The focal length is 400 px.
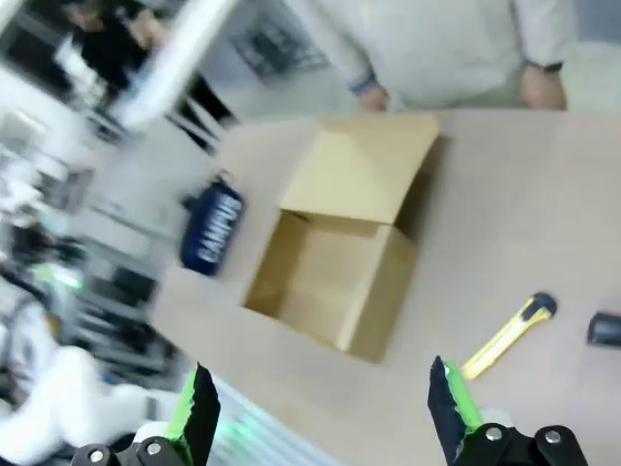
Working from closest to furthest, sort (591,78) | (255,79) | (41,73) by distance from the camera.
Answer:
1. (591,78)
2. (255,79)
3. (41,73)

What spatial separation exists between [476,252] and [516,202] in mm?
93

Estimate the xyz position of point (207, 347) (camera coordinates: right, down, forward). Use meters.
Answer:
(-0.223, 0.244, 0.830)

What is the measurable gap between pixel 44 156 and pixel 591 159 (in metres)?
5.972

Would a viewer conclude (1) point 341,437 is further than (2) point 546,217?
Yes

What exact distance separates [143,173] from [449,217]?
401.7 cm

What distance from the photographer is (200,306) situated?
896 mm

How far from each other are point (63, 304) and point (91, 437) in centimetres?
151.1

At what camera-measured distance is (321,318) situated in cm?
66.1

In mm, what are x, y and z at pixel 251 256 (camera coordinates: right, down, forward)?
(-123, 48, 842)

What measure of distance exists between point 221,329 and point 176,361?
1.835 metres

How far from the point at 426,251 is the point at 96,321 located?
8.697 ft

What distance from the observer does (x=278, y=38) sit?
2.675 m

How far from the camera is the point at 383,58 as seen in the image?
668mm

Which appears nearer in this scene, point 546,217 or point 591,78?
point 546,217

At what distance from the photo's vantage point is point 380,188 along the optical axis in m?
0.576

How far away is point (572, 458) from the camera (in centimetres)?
7.5

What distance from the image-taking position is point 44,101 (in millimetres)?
4577

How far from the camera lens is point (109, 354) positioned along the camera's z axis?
2.120 m

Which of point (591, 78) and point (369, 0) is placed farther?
point (591, 78)

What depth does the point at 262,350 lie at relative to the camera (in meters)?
0.720

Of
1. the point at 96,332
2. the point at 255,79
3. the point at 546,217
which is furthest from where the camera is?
the point at 255,79

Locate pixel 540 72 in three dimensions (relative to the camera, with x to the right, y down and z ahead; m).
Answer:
(0.375, -0.269, 0.553)
